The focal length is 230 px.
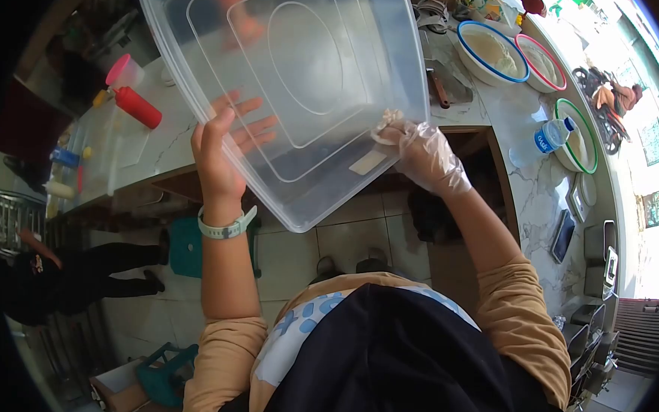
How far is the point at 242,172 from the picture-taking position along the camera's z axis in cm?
22.5

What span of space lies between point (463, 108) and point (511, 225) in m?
0.35

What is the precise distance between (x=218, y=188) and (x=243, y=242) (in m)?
0.09

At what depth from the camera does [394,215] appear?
4.141 ft

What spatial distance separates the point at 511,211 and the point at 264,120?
1.997 feet

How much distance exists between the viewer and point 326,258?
1.21 m

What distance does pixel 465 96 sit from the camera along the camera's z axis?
49.5cm

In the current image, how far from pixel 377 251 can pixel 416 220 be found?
357 mm

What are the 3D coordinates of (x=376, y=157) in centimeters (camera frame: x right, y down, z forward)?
(7.2, -7.5, 34.7)

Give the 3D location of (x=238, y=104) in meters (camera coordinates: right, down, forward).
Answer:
(-0.108, -0.119, 0.239)

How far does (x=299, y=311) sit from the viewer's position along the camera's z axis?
0.25 meters

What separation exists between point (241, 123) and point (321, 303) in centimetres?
23.8

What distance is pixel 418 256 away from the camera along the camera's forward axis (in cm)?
117.2

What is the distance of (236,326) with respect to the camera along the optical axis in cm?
26.2

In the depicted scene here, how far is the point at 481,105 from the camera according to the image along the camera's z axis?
1.680 ft

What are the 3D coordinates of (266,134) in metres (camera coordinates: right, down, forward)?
(-0.081, -0.091, 0.278)

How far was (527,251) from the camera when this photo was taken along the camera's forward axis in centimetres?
43.6
